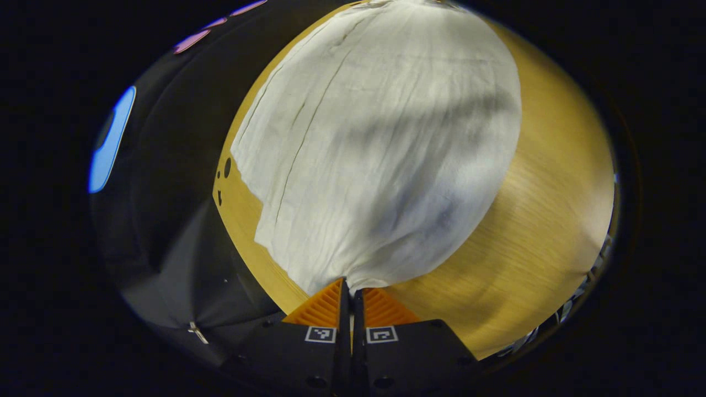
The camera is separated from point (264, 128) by 10 inches.
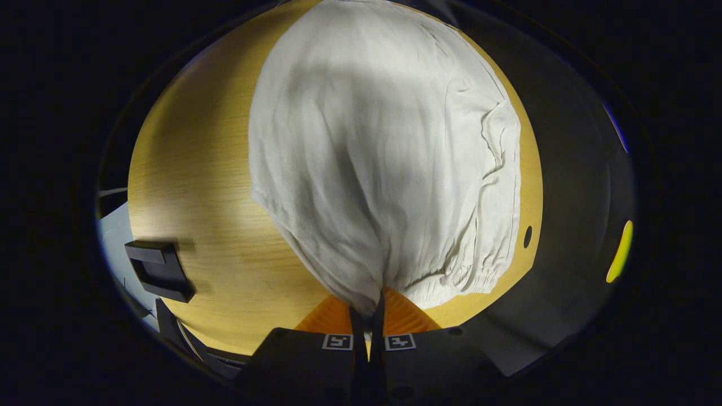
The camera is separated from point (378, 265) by 5 inches.
